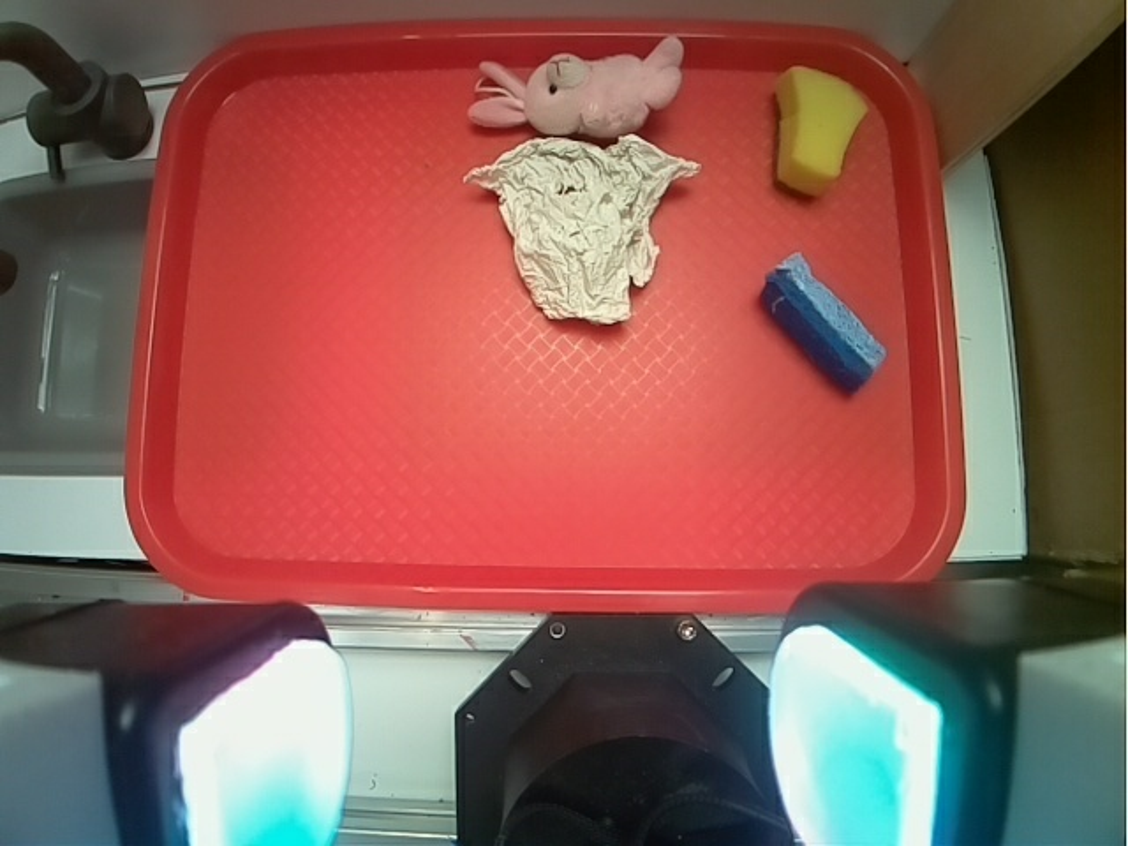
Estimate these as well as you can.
Prompt: With columns numbered from the right edge, is the column shift that would bring the blue rectangular sponge to the centre positive or negative? Return JSON.
Response: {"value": "positive"}

Prompt: To set a cup down right next to the blue rectangular sponge, which side of the image should it go on, right or left? Return JSON.
Response: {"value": "right"}

